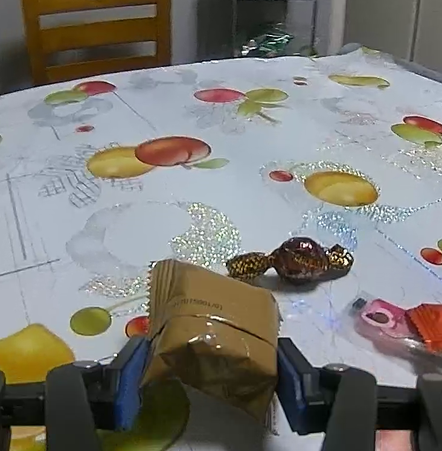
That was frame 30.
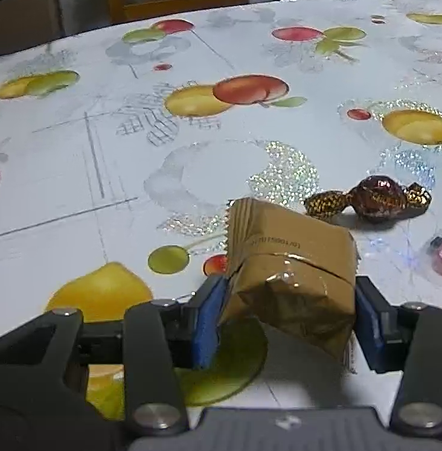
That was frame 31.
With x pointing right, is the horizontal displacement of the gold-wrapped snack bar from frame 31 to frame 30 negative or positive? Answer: negative
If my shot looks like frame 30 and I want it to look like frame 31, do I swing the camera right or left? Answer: left
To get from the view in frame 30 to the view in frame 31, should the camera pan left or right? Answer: left
